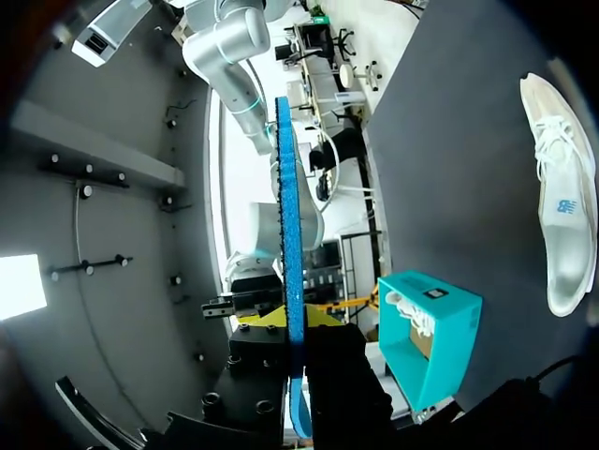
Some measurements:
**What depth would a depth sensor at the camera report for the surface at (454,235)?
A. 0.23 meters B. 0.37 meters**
B.

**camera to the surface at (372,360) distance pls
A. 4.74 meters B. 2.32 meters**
B.

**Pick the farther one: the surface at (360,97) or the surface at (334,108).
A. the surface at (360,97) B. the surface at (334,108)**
B.

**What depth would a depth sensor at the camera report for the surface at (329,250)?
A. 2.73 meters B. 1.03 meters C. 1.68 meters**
A.

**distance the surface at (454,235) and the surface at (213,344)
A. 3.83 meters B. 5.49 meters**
A.

